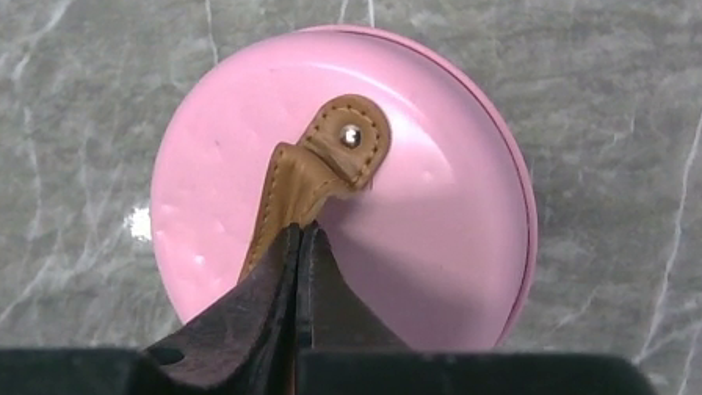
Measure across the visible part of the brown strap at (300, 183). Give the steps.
Real span ≈ 1.8 cm
Edges: (274, 152), (322, 208)
Span in pixels = √((322 − 274)² + (208 − 152)²) = 74 px
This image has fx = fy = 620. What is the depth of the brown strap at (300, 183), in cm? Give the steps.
Distance from the camera = focal length × real span ÷ span in pixels = 620 × 1.8 ÷ 74 = 15.1 cm
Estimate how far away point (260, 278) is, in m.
0.110
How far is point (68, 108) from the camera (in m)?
0.390
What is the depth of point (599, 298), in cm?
31.3
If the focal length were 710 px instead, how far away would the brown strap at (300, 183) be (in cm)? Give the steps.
Distance from the camera = focal length × real span ÷ span in pixels = 710 × 1.8 ÷ 74 = 17.3 cm
